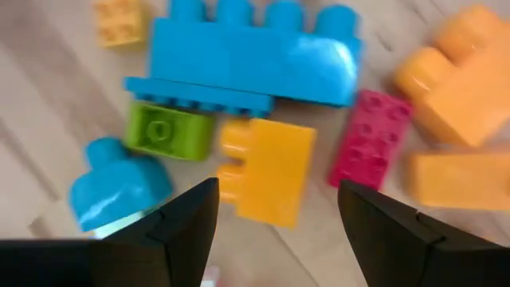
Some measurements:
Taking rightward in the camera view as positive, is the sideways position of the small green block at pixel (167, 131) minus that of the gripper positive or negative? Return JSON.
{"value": "negative"}
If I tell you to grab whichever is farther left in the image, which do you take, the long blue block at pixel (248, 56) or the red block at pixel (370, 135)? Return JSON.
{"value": "the long blue block"}
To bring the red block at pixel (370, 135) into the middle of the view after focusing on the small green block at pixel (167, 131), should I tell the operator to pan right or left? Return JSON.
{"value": "right"}
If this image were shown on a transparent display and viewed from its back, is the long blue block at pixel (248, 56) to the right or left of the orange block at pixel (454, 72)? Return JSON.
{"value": "right"}
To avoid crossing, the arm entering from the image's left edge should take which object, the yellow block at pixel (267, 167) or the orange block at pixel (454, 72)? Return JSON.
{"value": "the yellow block"}
